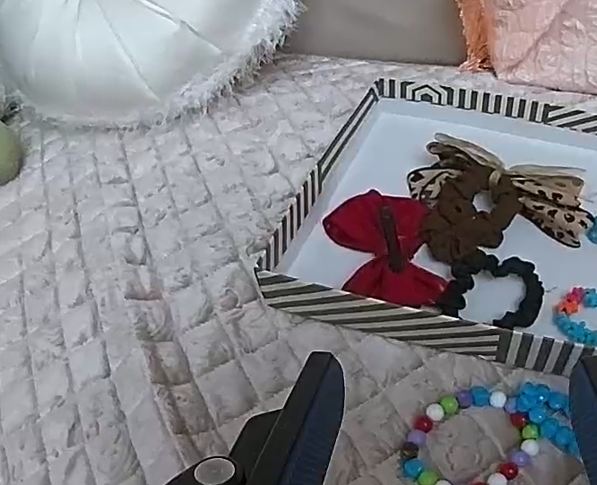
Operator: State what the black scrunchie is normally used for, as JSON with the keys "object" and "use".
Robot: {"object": "black scrunchie", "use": "tying back hair"}
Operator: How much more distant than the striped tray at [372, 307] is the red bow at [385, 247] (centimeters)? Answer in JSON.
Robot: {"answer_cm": 5}
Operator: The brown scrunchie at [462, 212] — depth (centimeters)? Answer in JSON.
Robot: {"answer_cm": 35}
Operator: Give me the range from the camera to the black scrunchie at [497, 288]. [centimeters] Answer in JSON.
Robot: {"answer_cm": 33}
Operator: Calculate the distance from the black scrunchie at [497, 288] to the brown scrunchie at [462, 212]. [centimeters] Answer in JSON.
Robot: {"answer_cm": 6}
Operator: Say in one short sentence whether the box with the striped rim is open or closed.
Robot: The box is open.
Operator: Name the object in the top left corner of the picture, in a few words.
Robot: a white cushion with fluffy trim
